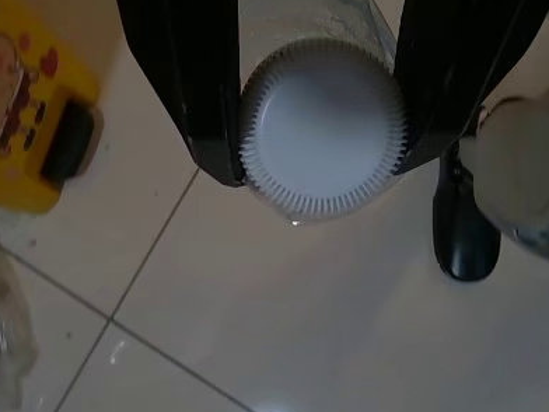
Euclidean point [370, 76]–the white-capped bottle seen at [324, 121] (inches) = 0.4
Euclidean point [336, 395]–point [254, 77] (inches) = 22.8
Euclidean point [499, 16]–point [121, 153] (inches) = 26.1
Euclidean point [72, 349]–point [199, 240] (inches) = 8.2
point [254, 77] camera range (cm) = 8.5
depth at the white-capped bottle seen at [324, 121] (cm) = 8.3
